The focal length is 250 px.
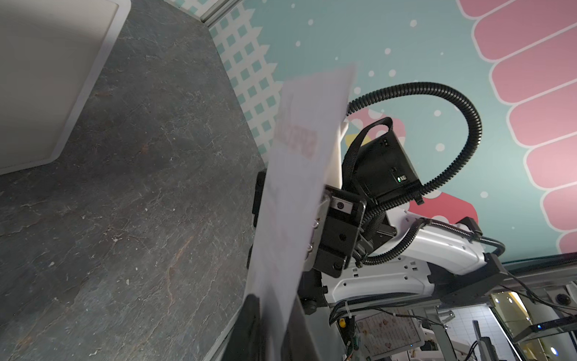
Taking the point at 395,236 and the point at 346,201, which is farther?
the point at 395,236

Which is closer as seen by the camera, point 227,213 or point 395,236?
point 395,236

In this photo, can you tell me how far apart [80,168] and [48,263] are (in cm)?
11.7

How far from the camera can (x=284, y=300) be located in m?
0.08

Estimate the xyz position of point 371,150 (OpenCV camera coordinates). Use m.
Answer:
(0.093, -0.033, 0.286)

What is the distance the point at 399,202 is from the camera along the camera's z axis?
0.27 metres

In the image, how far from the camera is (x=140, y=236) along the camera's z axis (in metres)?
0.35

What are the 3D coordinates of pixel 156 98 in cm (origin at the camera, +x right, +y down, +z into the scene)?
(-27.0, -15.7, 47.1)

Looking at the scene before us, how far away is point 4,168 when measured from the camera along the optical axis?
0.762 feet

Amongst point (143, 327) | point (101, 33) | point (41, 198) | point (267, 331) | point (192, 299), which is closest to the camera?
point (267, 331)

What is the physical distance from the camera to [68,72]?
0.20m

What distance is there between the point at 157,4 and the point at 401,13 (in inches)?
24.82

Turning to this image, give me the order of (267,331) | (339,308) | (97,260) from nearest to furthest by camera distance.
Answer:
(267,331), (97,260), (339,308)

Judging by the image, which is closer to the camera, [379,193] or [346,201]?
[346,201]

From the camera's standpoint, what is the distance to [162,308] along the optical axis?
351 mm

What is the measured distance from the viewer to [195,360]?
1.221ft

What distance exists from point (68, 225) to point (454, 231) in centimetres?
55.4

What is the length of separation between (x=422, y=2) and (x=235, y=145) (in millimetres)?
595

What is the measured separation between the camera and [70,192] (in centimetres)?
28.9

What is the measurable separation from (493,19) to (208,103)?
0.71m

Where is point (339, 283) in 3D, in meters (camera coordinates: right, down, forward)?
(0.101, 0.195, 0.522)

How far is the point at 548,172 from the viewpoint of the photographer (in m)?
0.64

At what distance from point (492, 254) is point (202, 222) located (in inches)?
19.89
